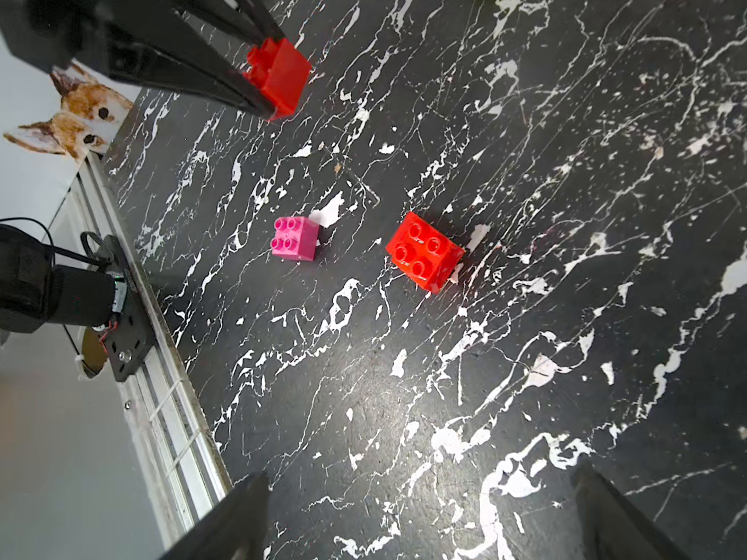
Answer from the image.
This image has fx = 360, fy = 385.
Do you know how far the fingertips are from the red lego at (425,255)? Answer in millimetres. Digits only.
142
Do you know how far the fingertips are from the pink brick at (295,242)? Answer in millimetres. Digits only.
246
